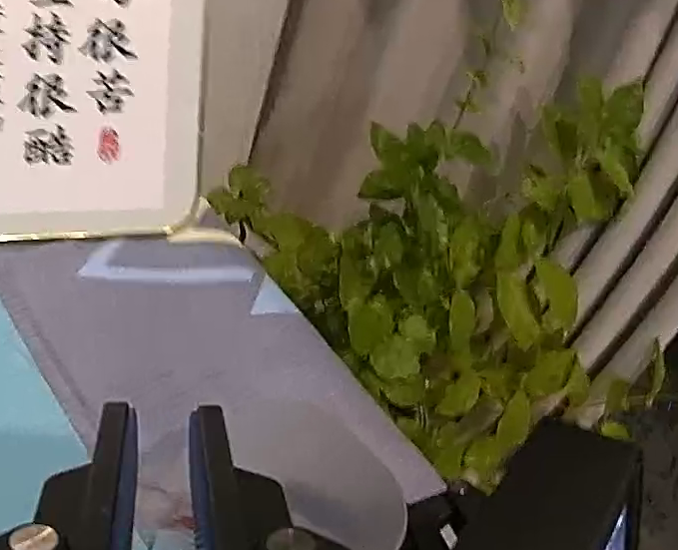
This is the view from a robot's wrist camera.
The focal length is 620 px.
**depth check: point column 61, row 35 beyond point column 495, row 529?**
yes

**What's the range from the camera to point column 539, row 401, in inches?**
28.0 inches from the camera.

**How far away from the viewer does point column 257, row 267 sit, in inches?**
15.2 inches, roughly.

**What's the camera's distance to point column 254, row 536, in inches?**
Roughly 3.2 inches from the viewpoint.

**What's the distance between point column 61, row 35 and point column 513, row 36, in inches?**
It's about 20.2 inches.

